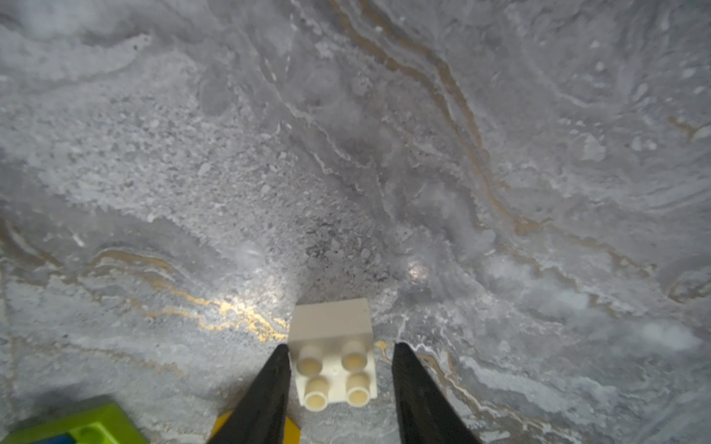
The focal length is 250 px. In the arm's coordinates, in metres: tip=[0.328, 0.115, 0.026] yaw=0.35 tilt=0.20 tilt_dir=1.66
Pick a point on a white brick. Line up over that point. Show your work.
White brick: at (332, 357)
Going straight down, the gripper lands at: (346, 359)
Offset right in the image ~ -0.005 m
Offset up in the image ~ 0.003 m
Image right, in the arm's axes = (cos(yaw), sin(yaw)) = (cos(0.35), sin(0.35)) = (0.939, 0.343)
Image up, in the arm's axes = (-sin(yaw), cos(yaw)) = (-0.343, 0.939)
Move = offset right * image right + offset up * image up = -0.005 * (0.939, 0.343) + 0.003 * (-0.343, 0.939) = (-0.006, 0.001) m
Goal = tip + move = (0.328, 0.115) + (-0.006, 0.001) = (0.322, 0.116) m
Distance to move = sqrt((-0.006)**2 + 0.001**2) = 0.006 m
Lined up to begin with (within 0.02 m)? 0.006 < 0.02, so yes
